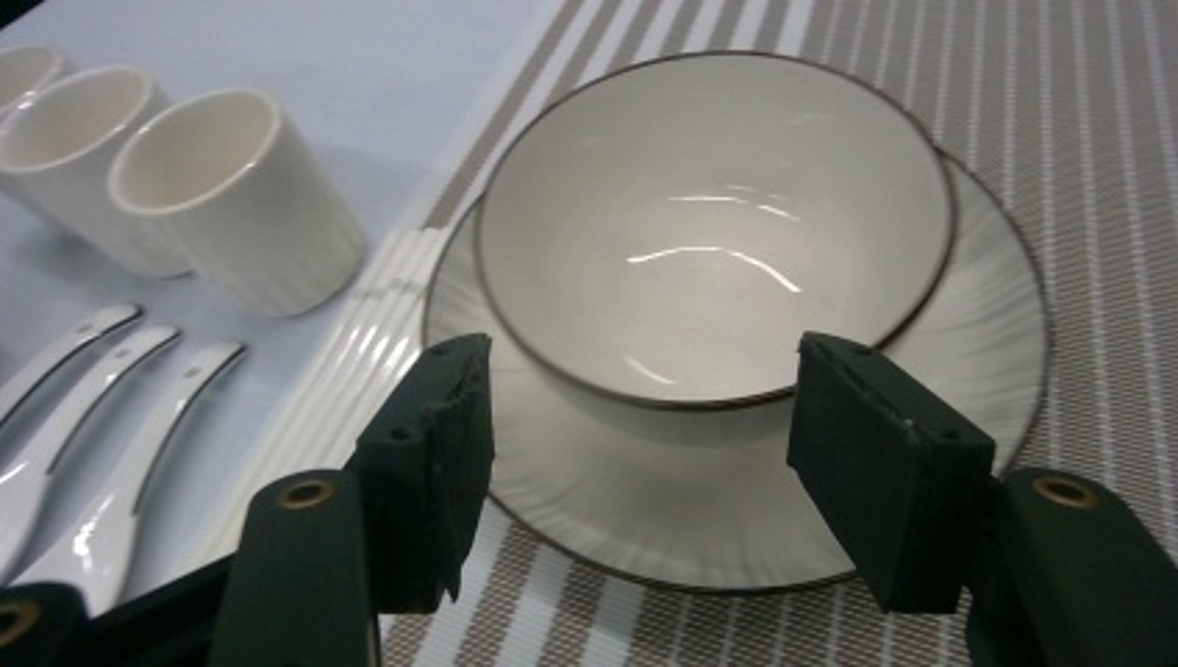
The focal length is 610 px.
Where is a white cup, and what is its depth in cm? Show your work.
Position in the image: (209, 159)
Endpoints: (189, 259), (305, 143)
Span in pixels = √((305 - 189)² + (259 - 143)²) = 164 px
Real span ≈ 5.7 cm
Depth = focal length × real span / span in pixels = 610 × 5.7 / 164 = 21.2 cm
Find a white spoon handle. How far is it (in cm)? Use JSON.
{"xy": [43, 462], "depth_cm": 21.5}
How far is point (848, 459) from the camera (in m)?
0.082
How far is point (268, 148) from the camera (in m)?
0.200
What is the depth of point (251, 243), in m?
0.210
